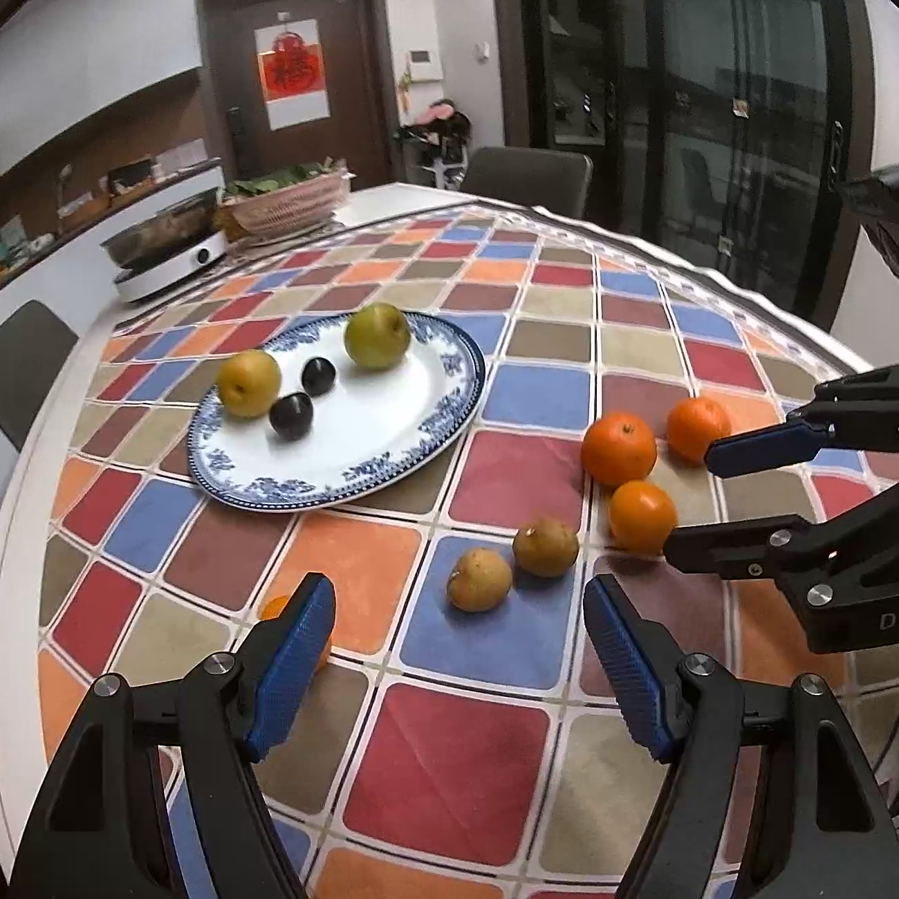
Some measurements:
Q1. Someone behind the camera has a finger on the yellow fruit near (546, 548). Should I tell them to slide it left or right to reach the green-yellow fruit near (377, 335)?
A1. left

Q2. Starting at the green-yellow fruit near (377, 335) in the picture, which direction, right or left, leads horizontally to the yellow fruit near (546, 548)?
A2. right

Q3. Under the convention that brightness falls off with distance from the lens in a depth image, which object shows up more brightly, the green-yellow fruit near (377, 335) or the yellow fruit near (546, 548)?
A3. the yellow fruit

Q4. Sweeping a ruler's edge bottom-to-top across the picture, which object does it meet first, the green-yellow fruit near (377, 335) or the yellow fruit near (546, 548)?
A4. the yellow fruit

